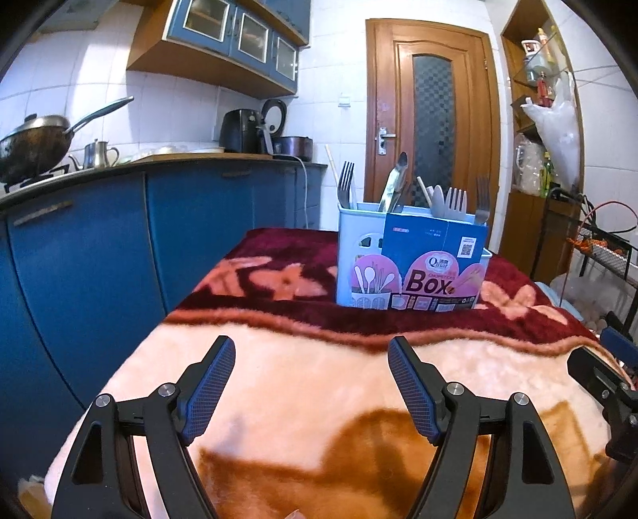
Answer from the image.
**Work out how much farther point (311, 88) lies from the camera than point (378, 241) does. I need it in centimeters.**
approx. 109.9 cm

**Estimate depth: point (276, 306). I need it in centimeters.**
approx. 26.2 cm

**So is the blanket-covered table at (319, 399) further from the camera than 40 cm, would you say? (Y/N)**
N

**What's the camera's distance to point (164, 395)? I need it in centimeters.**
approx. 6.6 cm

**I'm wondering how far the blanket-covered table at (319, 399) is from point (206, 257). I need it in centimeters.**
approx. 71.0 cm

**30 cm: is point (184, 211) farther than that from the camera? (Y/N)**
Y

